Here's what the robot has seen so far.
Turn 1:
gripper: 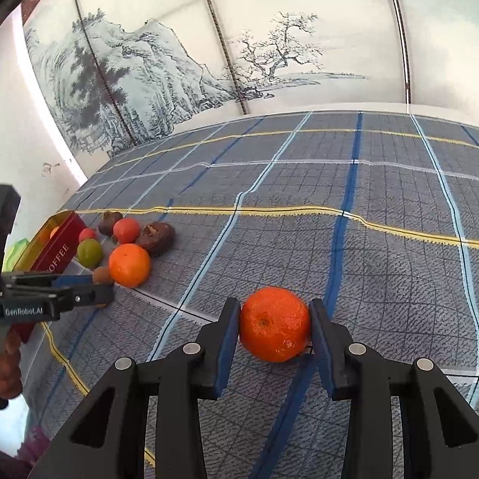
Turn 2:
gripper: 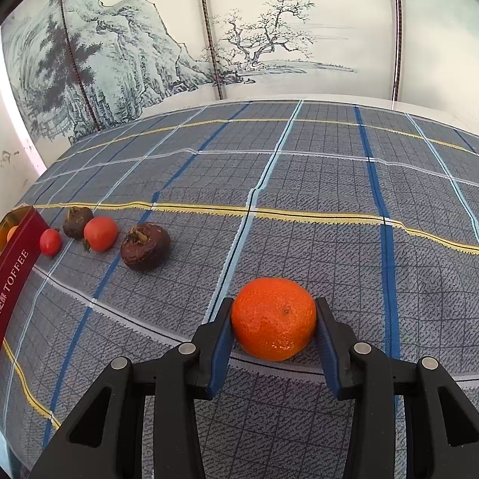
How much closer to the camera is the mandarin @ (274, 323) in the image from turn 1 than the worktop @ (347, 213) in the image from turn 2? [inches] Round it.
3 in

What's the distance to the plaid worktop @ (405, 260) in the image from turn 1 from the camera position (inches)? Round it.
6 in

